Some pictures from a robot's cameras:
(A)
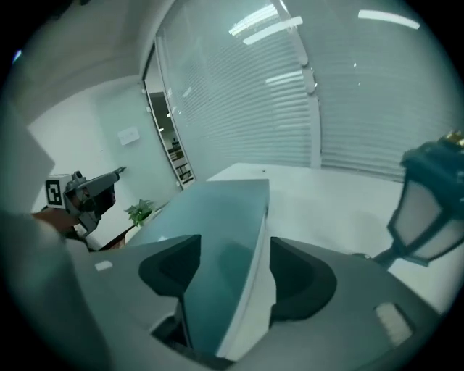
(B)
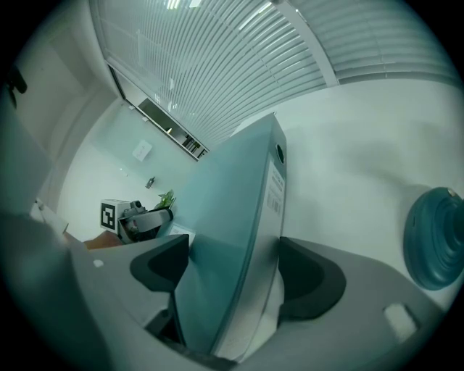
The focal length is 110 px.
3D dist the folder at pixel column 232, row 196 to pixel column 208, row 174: 5.9cm
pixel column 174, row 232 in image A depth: 16.4cm
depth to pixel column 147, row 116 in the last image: 133.0cm
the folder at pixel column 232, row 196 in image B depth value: 9.0cm
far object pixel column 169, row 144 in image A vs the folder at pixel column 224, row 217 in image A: pixel column 169, row 144 in image A
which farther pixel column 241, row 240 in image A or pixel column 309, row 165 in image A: pixel column 309, row 165 in image A
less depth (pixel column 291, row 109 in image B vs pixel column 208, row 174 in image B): pixel column 208, row 174 in image B
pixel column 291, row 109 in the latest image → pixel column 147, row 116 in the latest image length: 208.6cm
